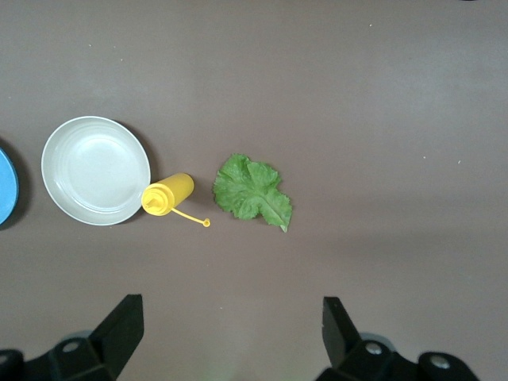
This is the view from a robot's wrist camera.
| the lettuce leaf forward distance from tips along the gripper's axis | 15.9 inches. |
| the lettuce leaf offset above or below gripper aim (wrist camera) | 0.6 inches up. |
